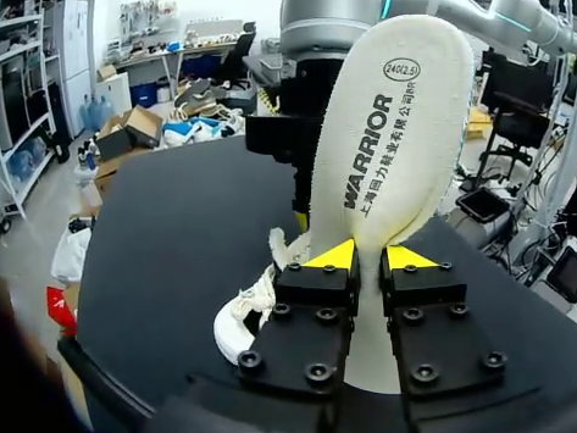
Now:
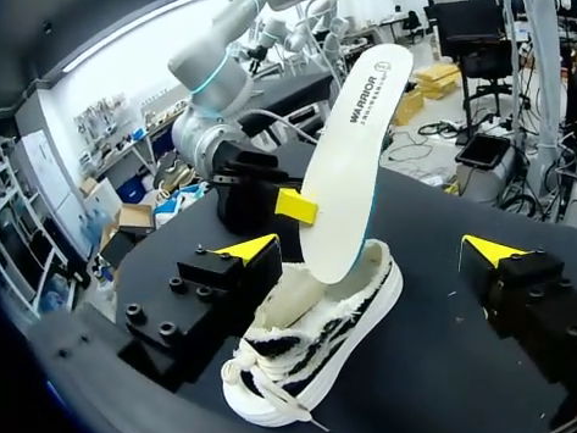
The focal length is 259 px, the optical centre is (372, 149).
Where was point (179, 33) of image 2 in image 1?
out of view
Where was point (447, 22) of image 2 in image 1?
[500, 77]
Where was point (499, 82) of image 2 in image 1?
[521, 149]
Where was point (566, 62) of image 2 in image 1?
out of view
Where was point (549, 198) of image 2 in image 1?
[521, 269]
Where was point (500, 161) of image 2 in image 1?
[493, 220]
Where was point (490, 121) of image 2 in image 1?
[500, 181]
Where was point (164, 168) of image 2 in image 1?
[192, 92]
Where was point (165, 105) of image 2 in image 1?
[210, 32]
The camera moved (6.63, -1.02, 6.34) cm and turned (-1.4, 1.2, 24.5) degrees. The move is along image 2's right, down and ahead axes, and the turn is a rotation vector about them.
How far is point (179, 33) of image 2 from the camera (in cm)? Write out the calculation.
In image 1: out of view, so can't triangulate
Estimated depth ≈ 336.4 cm
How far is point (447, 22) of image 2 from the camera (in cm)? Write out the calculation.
In image 1: (500, 77)
Lens distortion: too large to triangulate
Estimated depth ≈ 148.0 cm
